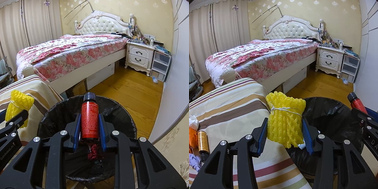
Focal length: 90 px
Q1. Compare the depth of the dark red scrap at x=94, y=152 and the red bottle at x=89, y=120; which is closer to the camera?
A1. the red bottle

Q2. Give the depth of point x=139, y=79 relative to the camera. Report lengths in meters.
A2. 1.398 m

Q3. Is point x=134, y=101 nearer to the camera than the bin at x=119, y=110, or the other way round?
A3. the bin at x=119, y=110

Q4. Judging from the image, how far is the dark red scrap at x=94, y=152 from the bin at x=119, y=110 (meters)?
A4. 0.166 m

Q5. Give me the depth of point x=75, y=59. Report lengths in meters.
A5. 0.798 m

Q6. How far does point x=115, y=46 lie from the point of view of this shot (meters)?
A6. 1.192 m

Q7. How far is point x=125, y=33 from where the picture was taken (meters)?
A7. 1.434 m

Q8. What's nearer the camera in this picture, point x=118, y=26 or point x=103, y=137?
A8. point x=103, y=137

